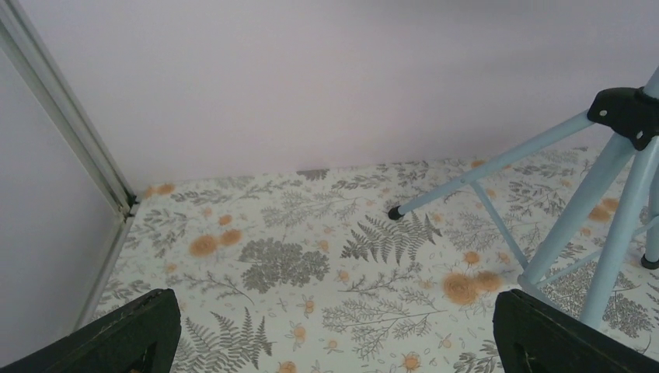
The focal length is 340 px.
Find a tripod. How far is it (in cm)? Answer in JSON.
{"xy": [623, 109], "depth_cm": 24.3}
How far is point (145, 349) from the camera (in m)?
0.08
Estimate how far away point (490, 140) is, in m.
0.61
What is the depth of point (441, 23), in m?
0.46
